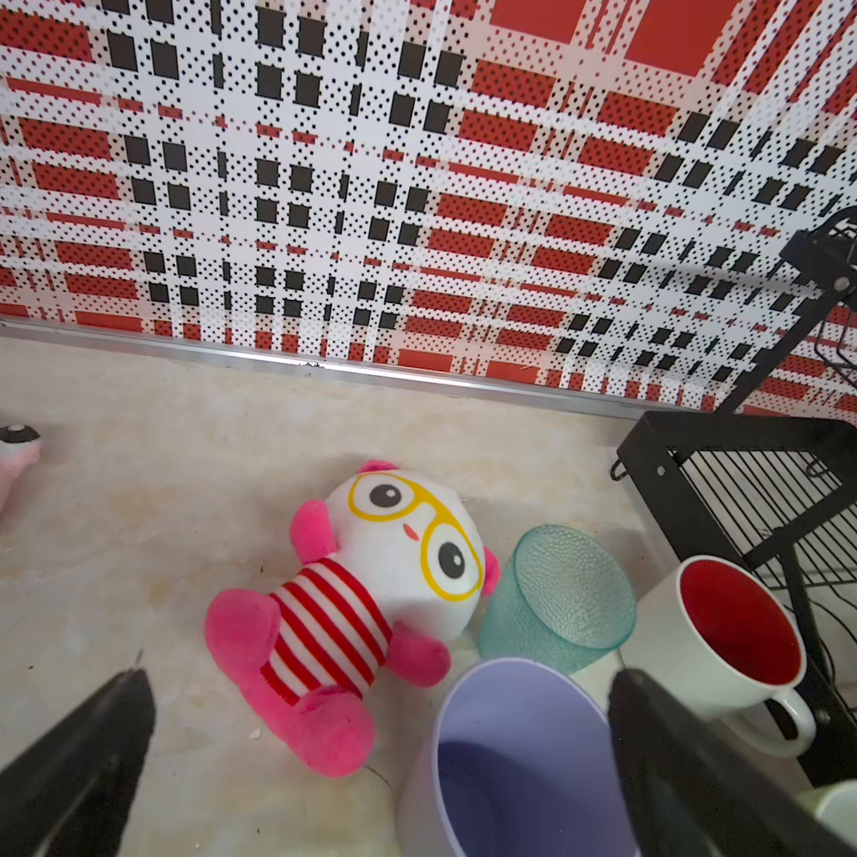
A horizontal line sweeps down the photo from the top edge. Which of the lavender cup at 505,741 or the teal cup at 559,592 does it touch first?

the teal cup

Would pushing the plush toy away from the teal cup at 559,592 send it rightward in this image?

no

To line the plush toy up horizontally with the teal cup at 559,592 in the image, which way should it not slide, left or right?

left

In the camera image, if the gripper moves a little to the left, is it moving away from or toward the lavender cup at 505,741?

away from

